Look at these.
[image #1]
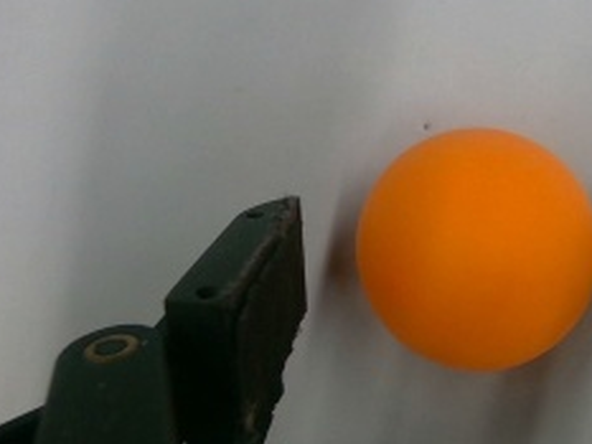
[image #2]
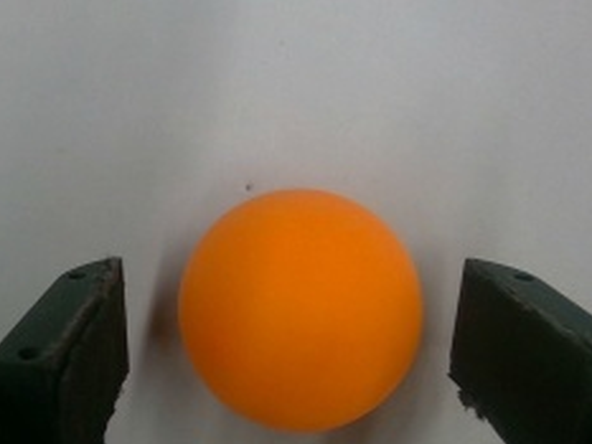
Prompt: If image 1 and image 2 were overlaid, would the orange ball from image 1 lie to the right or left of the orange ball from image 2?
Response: Right

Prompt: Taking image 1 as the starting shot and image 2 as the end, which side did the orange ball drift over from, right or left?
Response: Right

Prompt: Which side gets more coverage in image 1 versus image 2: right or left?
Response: Left

